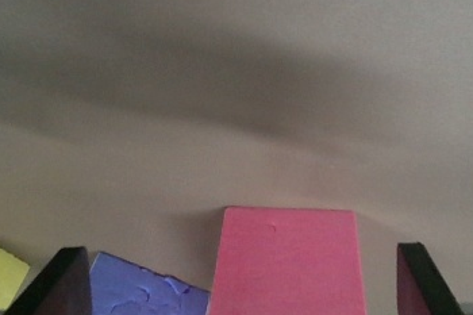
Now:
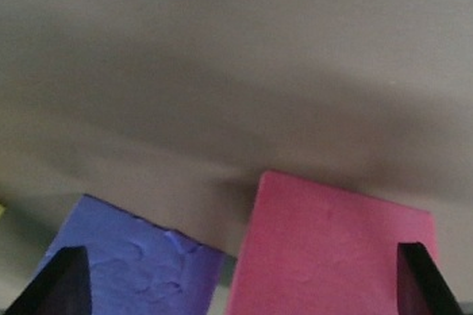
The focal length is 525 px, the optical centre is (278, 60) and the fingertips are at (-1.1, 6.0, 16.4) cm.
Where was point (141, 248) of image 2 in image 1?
[147, 291]
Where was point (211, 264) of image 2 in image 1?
[201, 301]
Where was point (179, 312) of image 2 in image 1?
out of view
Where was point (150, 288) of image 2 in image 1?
out of view
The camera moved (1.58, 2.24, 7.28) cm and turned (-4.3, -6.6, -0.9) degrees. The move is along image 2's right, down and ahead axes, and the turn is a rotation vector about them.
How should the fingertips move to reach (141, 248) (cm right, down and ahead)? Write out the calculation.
In image 1: (147, 291)
Lens distortion: small
With the camera's turn undone = (147, 291) rotated by (4.3, 6.6, 0.9) degrees = (209, 240)
Parallax in x = 209 - 141 = 68 px
Pixels from centre = 209 - 278 = -69 px
Depth = (focal length × move right - pixels from centre × move ahead) / parallax = (525 × 1.58 - (-69) × 7.28) / 68 = (829.5 - (-502.32)) / 68 = 1331.82 / 68 = 19.6 cm
Right of the camera = (x - centre x) × depth / focal length = (141 - 278) × 19.6 / 525 = -5.1 cm
Down from the camera = (y - centre y) × depth / focal length = (248 - 60) × 19.6 / 525 = 7.0 cm
Offset = (right, down, depth) - fingertips = (-5.1, 7.0, 19.6) - (-1.1, 6.0, 16.4) = (-4.0, 1.0, 3.2) cm
Between the fingers? no
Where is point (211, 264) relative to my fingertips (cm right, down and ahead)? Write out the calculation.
In image 1: (201, 301)
Lens distortion: small
With the camera's turn undone = (201, 301) rotated by (4.3, 6.6, 0.9) degrees = (260, 252)
Parallax in x = 260 - 211 = 49 px
Pixels from centre = 260 - 278 = -18 px
Depth = (focal length × move right - pixels from centre × move ahead) / parallax = (525 × 1.58 - (-18) × 7.28) / 49 = (829.5 - (-131.04)) / 49 = 960.54 / 49 = 19.6 cm
Right of the camera = (x - centre x) × depth / focal length = (211 - 278) × 19.6 / 525 = -2.5 cm
Down from the camera = (y - centre y) × depth / focal length = (264 - 60) × 19.6 / 525 = 7.6 cm
Offset = (right, down, depth) - fingertips = (-2.5, 7.6, 19.6) - (-1.1, 6.0, 16.4) = (-1.4, 1.6, 3.2) cm
Between the fingers? no
